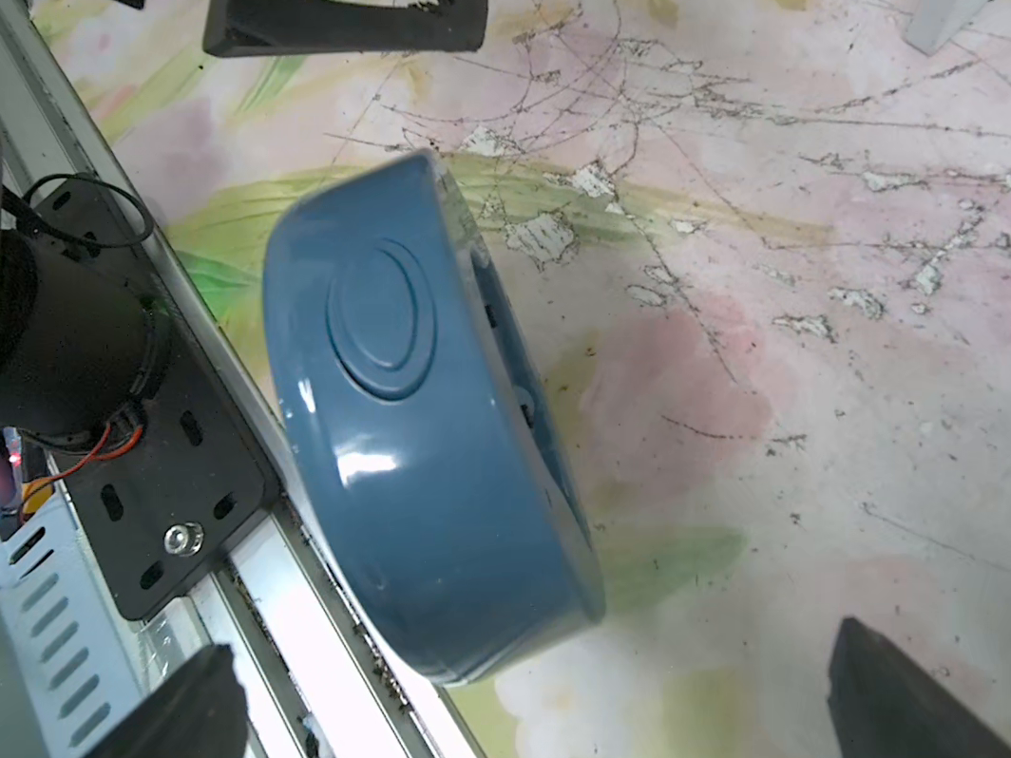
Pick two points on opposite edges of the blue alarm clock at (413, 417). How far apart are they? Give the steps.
Actual size ≈ 9.9 cm
Endpoints: (328, 188), (507, 665)
Apparent size = √((507 − 328)² + (665 − 188)²) = 509 px
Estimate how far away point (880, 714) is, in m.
0.08
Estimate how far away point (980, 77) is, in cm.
23.8
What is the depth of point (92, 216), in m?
0.30
